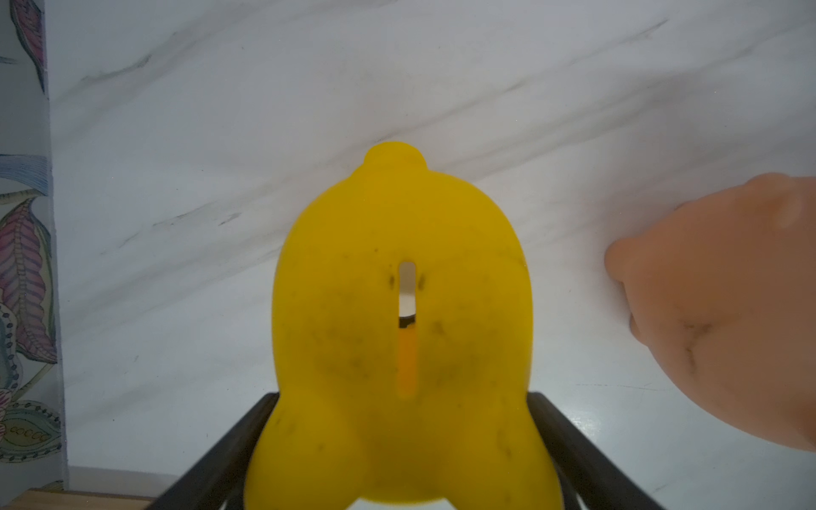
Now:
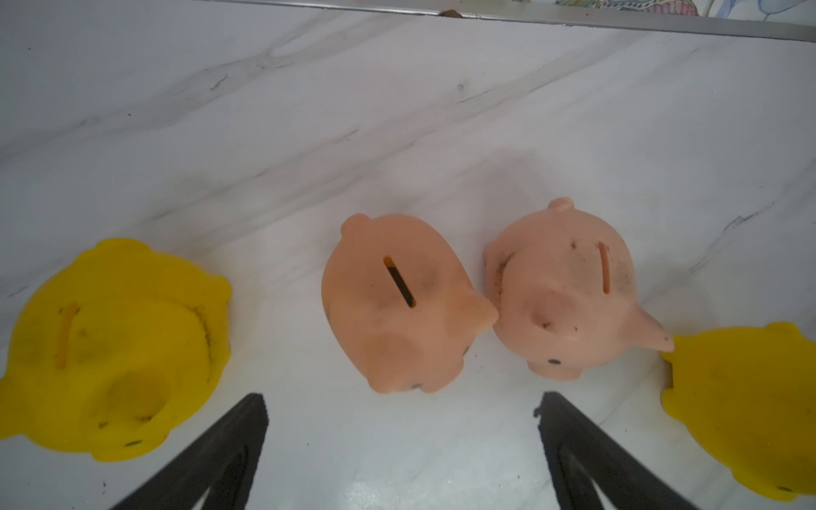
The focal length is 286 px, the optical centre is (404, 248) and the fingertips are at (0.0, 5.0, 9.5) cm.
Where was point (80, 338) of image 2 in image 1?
[436, 338]
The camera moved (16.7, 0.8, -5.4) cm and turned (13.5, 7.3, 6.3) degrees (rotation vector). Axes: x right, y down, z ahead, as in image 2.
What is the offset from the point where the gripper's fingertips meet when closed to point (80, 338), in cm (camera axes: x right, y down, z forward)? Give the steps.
Match in image 1: (436, 338)
Lens distortion: small
Without the rotation = (436, 338) rotated by (-13.5, -7.3, -6.3) degrees = (415, 416)
Parallax in x = 415 − 80 = 335 px
Pixels from centre = 415 − 404 = 11 px
Depth = (focal length × move right − pixels from centre × move ahead) / parallax = (286 × 16.7 − 11 × (-5.4)) / 335 = (4776.2 − (-59.4)) / 335 = 4835.6 / 335 = 14.4 cm
Right of the camera ≈ -16.4 cm
Down from the camera ≈ 4.3 cm
Offset = (right, down, depth) − fingertips = (-16.4, 4.3, 14.4) − (0.0, 5.0, 9.5) = (-16.4, -0.7, 4.9) cm
If I closed now, would that point be between the fingertips? no
